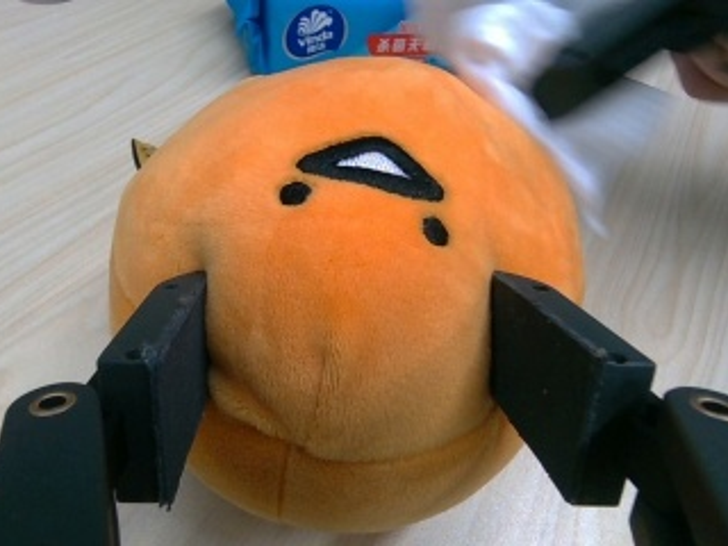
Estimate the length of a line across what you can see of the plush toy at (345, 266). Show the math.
True span ≈ 9.4 cm
Opposite edges: (240, 86), (476, 490)
Span in the image = √((476 - 240)² + (490 - 86)²) = 468 px
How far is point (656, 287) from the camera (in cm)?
21.1
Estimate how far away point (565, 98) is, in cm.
13.3
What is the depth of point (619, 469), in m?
0.07
